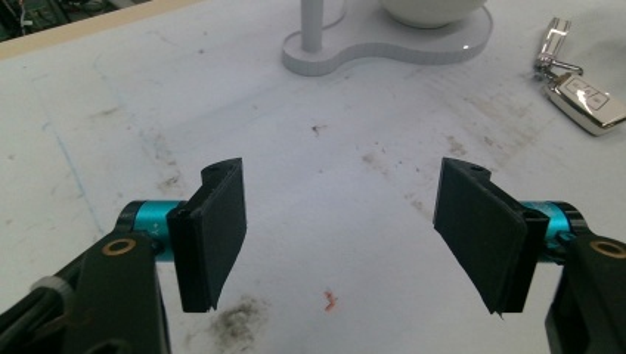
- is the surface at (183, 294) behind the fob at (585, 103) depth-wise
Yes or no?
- No.
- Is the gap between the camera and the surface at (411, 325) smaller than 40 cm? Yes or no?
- Yes.
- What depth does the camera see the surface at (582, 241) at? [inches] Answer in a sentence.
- The camera sees the surface at (582, 241) at a depth of 2.8 in.
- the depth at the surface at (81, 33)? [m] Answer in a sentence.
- The z-distance from the camera to the surface at (81, 33) is 0.337 m.
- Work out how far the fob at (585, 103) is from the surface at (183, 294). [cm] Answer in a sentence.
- The distance of the fob at (585, 103) from the surface at (183, 294) is about 34.7 cm.
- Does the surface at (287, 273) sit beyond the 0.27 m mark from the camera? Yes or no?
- No.
